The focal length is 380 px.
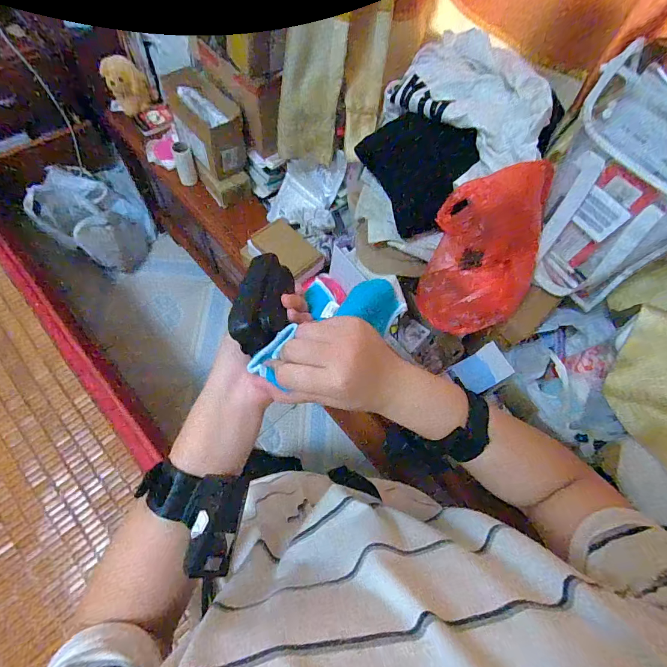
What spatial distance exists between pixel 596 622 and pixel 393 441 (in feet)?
0.729

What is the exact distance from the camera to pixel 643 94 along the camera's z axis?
0.527 meters

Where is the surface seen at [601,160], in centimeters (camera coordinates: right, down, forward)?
(40.5, -26.1, 57.0)

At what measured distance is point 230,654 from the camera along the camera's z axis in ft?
0.672

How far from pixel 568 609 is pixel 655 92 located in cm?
66.3

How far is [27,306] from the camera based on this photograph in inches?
35.17

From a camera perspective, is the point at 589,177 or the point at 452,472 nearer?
the point at 452,472

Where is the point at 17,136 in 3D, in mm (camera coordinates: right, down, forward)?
(-1180, -738, 1412)

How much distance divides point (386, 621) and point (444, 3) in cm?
92.5

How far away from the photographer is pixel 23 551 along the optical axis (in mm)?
703

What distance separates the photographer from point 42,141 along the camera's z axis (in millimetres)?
1463

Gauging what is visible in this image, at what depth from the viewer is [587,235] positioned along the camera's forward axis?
0.631 metres

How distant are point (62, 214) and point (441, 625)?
1.676 m

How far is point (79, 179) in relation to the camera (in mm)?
1424

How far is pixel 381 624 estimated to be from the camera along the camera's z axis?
0.207 m

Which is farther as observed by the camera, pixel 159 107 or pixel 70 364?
pixel 159 107

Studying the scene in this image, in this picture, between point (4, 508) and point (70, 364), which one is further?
point (70, 364)

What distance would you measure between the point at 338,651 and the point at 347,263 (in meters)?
0.682

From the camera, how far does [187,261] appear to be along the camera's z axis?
1576mm

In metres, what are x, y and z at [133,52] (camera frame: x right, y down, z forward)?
(-0.532, -0.747, 1.005)

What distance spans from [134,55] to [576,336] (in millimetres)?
1287

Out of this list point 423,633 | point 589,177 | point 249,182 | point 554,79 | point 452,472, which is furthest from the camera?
point 249,182

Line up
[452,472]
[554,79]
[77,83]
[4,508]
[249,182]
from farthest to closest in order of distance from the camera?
[77,83] > [249,182] > [4,508] > [554,79] > [452,472]
